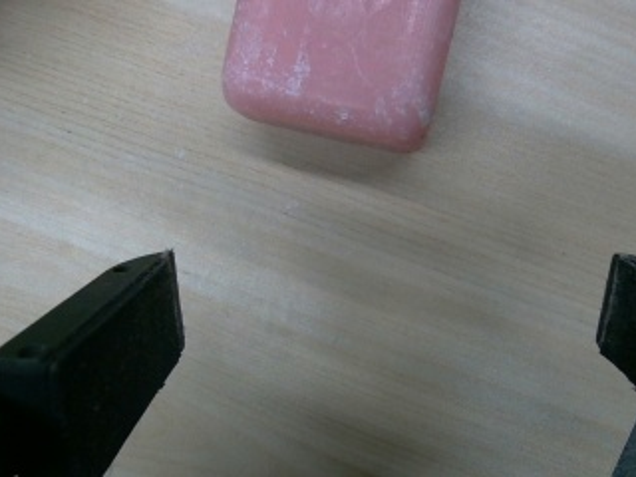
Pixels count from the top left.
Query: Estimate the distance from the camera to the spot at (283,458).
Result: around 14.5 cm
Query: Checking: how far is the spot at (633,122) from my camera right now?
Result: around 11.7 cm
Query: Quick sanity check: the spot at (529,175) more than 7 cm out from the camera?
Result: yes
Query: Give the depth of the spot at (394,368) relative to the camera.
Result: around 13.6 cm
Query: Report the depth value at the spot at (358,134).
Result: around 10.4 cm
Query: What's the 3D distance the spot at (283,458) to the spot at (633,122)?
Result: around 15.1 cm
